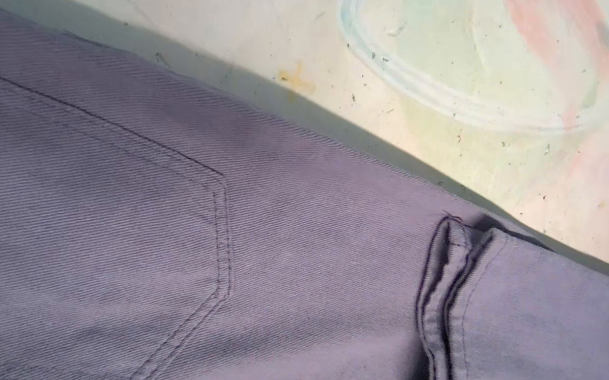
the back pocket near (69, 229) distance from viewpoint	15.6 centimetres
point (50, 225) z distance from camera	15.4 centimetres
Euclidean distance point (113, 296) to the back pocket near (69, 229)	3.5 centimetres
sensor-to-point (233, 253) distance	17.7 centimetres
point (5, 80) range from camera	15.3 centimetres
